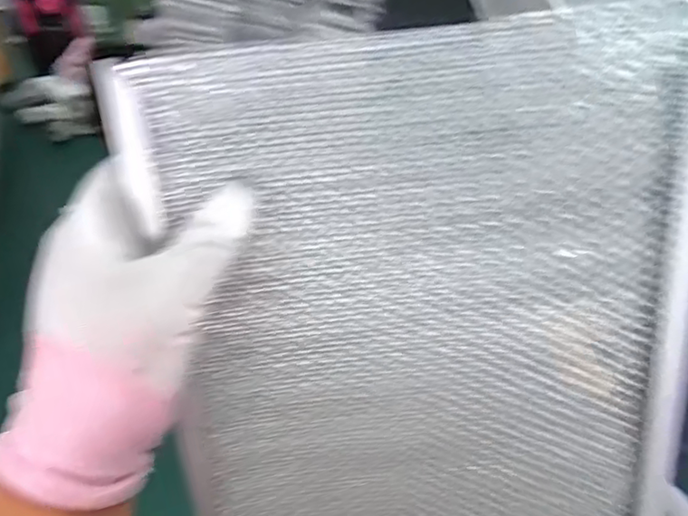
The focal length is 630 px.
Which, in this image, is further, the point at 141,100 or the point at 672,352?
the point at 672,352

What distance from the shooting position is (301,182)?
258mm

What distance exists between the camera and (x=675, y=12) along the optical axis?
0.258m

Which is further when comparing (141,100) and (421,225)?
(421,225)

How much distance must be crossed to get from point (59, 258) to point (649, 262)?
9.22 inches

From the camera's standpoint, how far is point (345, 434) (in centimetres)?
27.9

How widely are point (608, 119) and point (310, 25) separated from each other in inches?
18.68

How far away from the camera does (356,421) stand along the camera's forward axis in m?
0.279

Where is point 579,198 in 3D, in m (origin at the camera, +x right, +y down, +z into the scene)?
(0.091, -0.020, 0.263)

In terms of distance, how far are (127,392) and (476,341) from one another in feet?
0.480

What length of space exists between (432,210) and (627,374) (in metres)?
0.115

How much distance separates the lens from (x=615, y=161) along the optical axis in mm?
261

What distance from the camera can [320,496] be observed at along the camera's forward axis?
285 millimetres

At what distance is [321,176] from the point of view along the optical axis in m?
0.259

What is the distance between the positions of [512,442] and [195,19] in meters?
0.518

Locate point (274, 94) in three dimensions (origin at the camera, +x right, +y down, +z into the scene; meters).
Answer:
(-0.027, -0.059, 0.252)

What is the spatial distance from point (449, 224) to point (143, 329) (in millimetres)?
126

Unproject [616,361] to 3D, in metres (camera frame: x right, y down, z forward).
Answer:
(0.118, 0.047, 0.281)

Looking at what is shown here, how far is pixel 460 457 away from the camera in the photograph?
0.283 metres

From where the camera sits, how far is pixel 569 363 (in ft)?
0.920
